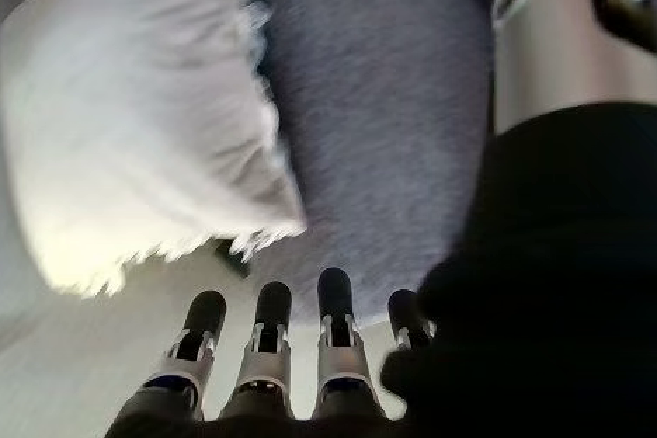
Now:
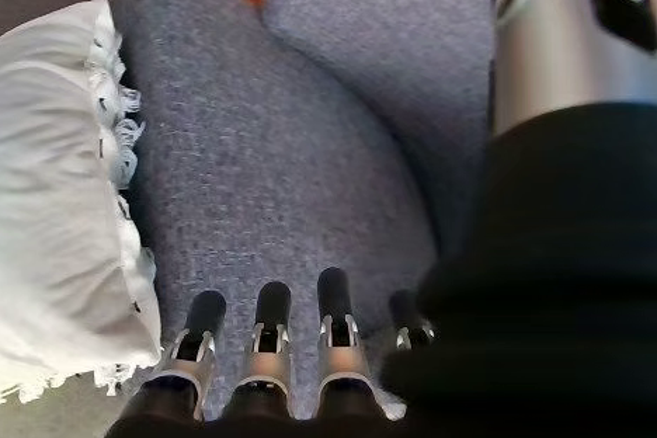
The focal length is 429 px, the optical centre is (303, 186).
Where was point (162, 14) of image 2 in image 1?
out of view
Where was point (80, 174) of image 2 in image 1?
[226, 55]
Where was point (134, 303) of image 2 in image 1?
[276, 180]
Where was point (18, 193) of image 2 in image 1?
[174, 69]
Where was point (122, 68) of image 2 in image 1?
out of view
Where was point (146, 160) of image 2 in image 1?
[277, 46]
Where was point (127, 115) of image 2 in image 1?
out of view
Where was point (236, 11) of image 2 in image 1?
out of view
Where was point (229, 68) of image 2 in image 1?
out of view
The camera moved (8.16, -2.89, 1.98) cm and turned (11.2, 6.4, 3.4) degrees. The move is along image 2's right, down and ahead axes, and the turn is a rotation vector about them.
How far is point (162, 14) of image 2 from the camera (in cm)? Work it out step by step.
In image 1: out of view, so can't triangulate
Estimated depth: about 53.2 cm
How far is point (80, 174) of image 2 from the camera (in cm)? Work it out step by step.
In image 1: (226, 55)
Lens distortion: small
Without the rotation = (226, 55) rotated by (-11.2, -6.4, -3.4) degrees = (174, 146)
Parallax in x = 174 - 80 = 94 px
Pixels from centre = 174 - 303 = -129 px
Depth = (focal length * move right - pixels from centre * move ahead) / parallax = (429 * 8.16 - (-129) * 1.98) / 94 = (3500.64 - (-255.42)) / 94 = 3756.06 / 94 = 40.0 cm
